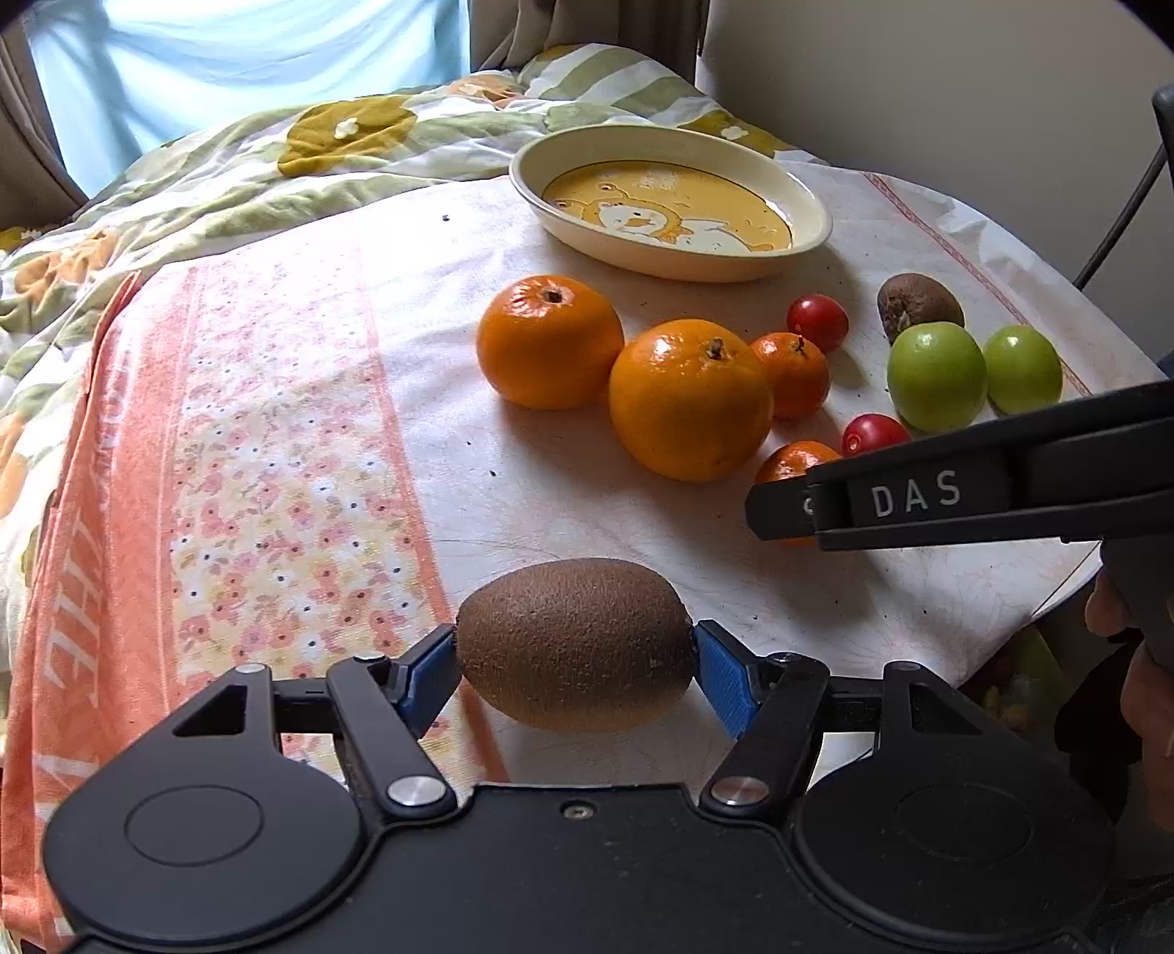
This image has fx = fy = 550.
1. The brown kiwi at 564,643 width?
Approx. 2.3 inches.
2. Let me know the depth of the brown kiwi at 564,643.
Approx. 4.9 inches.
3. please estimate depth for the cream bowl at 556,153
Approx. 12.5 inches.
